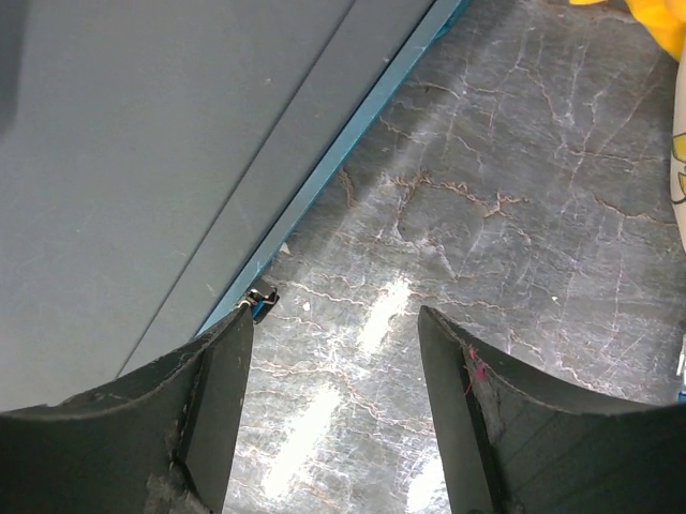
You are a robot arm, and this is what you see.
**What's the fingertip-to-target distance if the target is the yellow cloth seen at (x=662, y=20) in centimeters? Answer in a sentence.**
The yellow cloth seen at (x=662, y=20) is 13.1 cm away.

